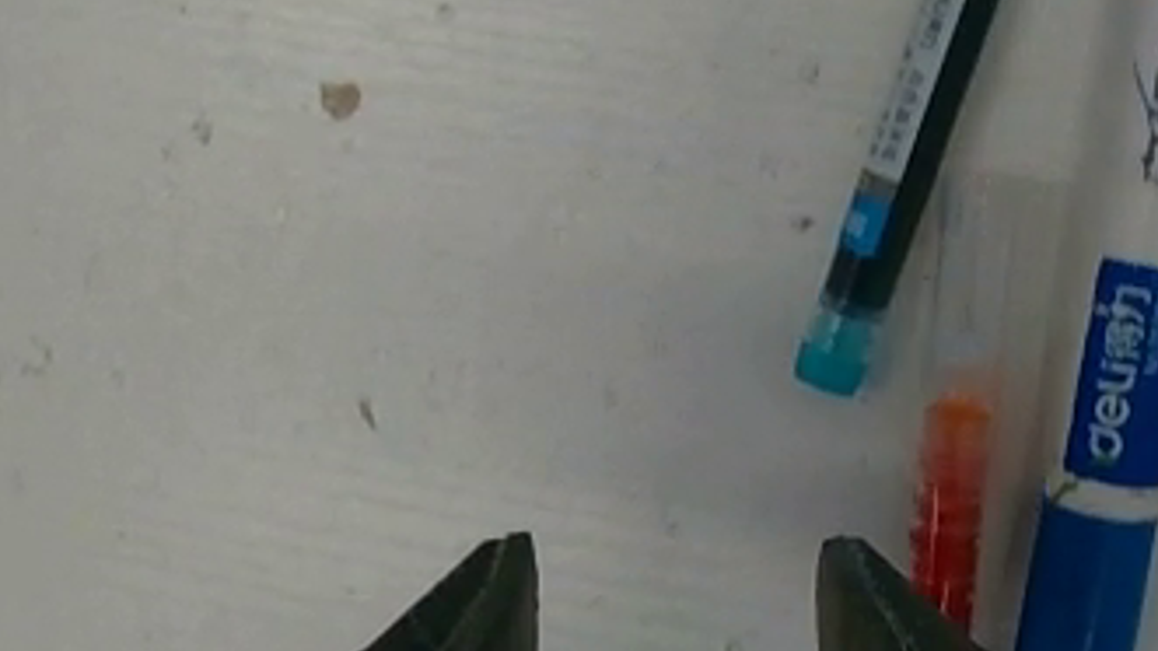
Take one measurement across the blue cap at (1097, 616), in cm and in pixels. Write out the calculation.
Physical size ≈ 1.5 cm
Edge pixels: (1022, 603), (1139, 624)
Size in the image = √((1139 - 1022)² + (624 - 603)²) = 119 px
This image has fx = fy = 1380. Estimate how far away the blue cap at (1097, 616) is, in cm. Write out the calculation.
Distance = focal length × physical size / size in the image = 1380 × 1.5 / 119 = 17.4 cm
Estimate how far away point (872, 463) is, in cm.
19.1
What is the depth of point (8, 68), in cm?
21.5
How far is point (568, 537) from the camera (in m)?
0.204
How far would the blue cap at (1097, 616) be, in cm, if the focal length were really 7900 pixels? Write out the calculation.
Distance = focal length × physical size / size in the image = 7900 × 1.5 / 119 = 99.6 cm
